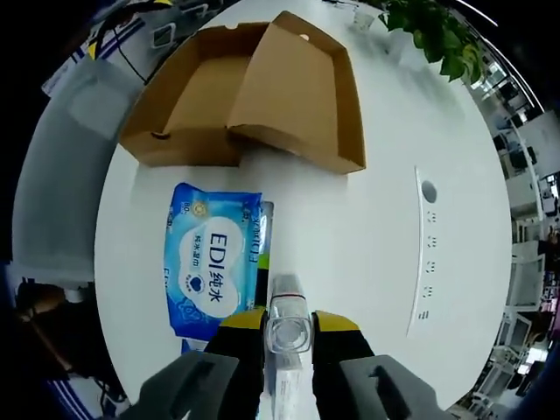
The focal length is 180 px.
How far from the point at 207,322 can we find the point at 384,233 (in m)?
0.255

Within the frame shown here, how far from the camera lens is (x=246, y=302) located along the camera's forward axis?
0.180 meters

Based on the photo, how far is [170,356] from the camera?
0.188 m

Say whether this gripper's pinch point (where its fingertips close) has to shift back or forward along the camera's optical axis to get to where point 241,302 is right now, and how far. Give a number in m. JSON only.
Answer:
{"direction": "forward", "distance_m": 0.052}

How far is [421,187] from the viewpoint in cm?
25.3

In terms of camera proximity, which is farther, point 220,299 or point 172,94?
point 172,94

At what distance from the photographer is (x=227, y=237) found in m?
0.183

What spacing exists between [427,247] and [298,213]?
22.2 centimetres

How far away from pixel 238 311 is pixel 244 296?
2.0 centimetres

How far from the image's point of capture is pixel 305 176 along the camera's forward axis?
236 mm

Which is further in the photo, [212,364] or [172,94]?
[172,94]

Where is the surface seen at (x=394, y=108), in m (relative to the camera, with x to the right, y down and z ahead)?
(0.211, -0.231, 0.271)

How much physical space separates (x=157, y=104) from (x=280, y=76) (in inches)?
7.55

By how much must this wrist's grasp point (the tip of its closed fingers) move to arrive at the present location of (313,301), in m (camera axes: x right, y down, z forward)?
(0.020, 0.041, 0.090)

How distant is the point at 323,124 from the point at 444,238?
28.5cm

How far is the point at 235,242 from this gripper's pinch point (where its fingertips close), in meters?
0.093

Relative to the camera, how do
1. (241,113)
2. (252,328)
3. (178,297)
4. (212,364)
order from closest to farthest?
(212,364) → (252,328) → (241,113) → (178,297)

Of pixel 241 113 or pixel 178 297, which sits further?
pixel 178 297

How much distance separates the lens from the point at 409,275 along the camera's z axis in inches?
9.16

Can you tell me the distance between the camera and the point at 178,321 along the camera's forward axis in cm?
17.0

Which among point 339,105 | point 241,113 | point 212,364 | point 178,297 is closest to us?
point 212,364

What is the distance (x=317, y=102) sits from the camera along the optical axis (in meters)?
0.223

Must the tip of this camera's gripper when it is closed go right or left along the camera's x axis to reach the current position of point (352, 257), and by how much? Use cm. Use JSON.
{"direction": "right", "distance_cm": 7.2}

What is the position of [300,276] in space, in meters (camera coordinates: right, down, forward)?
(0.015, 0.064, 0.221)

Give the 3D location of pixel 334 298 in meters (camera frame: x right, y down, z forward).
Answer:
(0.060, 0.096, 0.220)

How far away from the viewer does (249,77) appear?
0.154 meters

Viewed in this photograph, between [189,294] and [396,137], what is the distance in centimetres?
39.0
